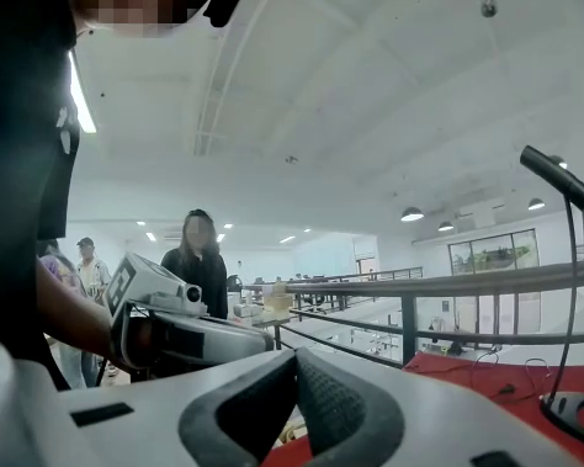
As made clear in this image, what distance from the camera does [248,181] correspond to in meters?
3.721

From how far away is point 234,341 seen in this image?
116mm

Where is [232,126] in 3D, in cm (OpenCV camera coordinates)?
(-98.5, -180.6, 284.5)

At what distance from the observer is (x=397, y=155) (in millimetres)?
3569

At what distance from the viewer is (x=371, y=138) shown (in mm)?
3234

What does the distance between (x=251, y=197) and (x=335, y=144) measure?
199.5cm

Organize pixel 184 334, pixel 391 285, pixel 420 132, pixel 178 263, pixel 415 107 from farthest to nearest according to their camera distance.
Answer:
pixel 420 132 > pixel 415 107 > pixel 178 263 > pixel 391 285 > pixel 184 334

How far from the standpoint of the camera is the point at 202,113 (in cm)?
231.5

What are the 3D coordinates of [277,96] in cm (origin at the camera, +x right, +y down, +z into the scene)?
(-21.0, -203.7, 246.3)

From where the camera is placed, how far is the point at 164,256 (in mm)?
1093

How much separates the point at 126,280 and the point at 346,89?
3.252 meters

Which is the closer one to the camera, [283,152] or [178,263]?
[178,263]

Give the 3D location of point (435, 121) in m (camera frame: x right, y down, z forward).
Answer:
(2.528, -2.089, 2.596)

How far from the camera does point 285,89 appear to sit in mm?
2349

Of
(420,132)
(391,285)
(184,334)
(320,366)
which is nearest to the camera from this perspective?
(320,366)

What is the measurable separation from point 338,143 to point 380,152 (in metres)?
0.935

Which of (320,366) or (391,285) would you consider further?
(391,285)

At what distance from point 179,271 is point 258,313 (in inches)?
26.24

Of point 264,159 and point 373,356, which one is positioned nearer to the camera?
point 373,356

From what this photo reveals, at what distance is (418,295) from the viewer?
0.654 m

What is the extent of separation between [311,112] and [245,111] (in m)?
1.030

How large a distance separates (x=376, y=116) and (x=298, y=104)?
131.4 centimetres

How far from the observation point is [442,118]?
2497mm
